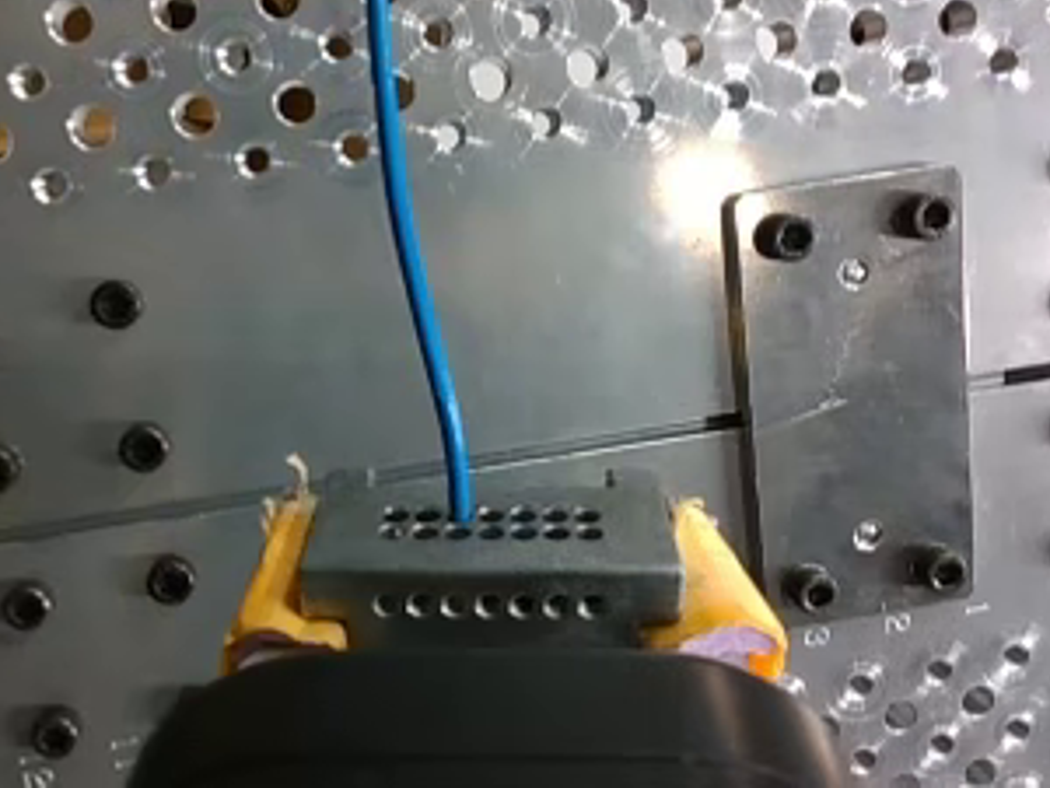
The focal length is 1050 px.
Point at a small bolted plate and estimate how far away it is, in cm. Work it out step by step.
Location: (852, 348)
Edges: (843, 178), (857, 616)
Size in pixels = √((857 − 843)² + (616 − 178)²) = 438 px
True size ≈ 10.0 cm
Depth = focal length × true size ÷ size in pixels = 1050 × 10.0 ÷ 438 = 24.0 cm
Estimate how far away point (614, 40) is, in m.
0.217
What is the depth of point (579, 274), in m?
0.226
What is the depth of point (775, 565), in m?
0.241
